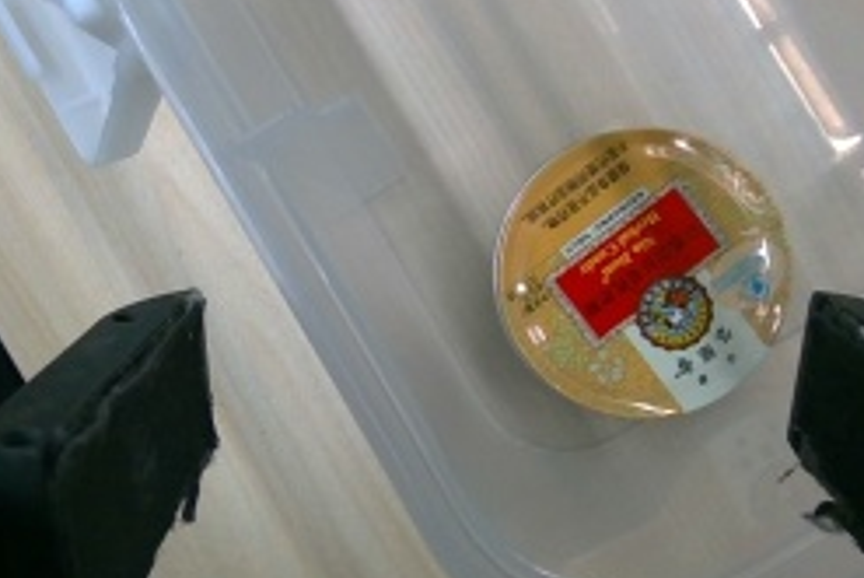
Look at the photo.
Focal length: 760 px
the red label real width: 0.015 m
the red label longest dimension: 0.037 m
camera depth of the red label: 0.180 m
